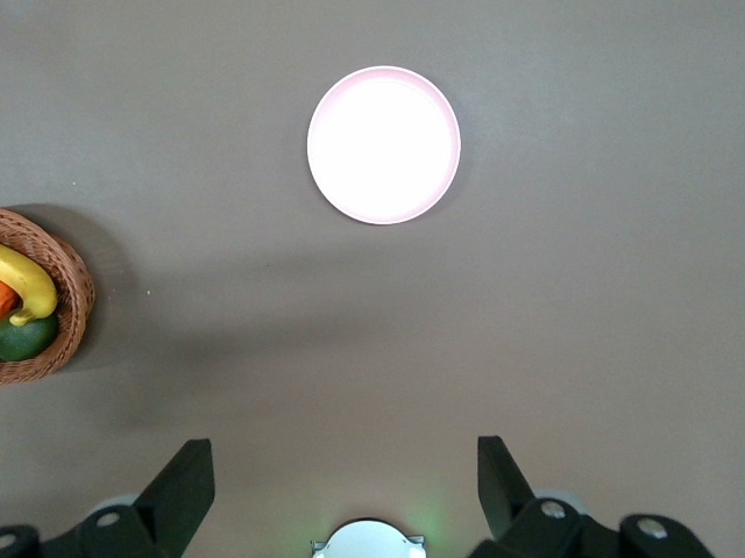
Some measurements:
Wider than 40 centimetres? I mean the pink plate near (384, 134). no
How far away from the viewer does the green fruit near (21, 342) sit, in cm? Estimated at 59.6 centimetres.
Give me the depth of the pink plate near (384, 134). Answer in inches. Around 23.1 inches.
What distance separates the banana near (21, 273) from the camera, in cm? Its depth is about 55.8 centimetres.
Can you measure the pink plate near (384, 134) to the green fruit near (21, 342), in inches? It comes to 21.9 inches.
